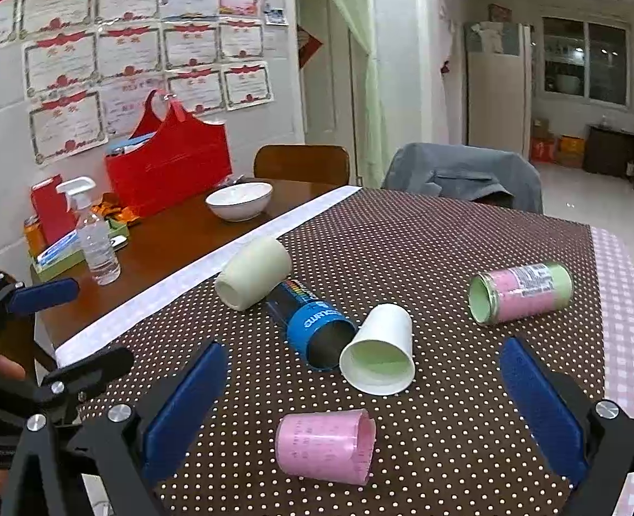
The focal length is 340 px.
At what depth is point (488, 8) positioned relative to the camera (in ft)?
9.048

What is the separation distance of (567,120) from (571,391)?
5.121 metres

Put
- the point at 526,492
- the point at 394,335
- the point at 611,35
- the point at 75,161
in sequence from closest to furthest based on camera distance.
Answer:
1. the point at 526,492
2. the point at 394,335
3. the point at 75,161
4. the point at 611,35

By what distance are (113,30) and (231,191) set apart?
0.754 metres

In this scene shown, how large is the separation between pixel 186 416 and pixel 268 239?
16.83 inches

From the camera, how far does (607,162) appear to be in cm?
305.5

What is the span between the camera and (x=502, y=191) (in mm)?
855

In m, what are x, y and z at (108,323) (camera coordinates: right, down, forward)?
(-0.340, 0.107, 0.474)

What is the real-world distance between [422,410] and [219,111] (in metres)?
1.349

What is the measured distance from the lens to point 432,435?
0.887 feet

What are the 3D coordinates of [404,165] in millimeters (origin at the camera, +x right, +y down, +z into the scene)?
(281, -300, 1055)

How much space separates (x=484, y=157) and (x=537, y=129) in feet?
13.129

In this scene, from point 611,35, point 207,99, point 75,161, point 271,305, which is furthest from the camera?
point 611,35

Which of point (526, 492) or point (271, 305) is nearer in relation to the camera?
point (526, 492)

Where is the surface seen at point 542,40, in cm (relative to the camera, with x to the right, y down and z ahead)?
(293.3, -294.5, 316.1)

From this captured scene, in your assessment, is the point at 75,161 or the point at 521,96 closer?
the point at 75,161

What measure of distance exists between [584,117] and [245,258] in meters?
5.000

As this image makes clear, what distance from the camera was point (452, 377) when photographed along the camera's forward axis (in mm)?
328

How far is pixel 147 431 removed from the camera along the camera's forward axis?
0.231ft

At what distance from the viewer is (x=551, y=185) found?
9.587 ft

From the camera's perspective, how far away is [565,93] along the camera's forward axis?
333.7cm

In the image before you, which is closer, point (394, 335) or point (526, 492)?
point (526, 492)

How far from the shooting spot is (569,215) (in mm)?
2238
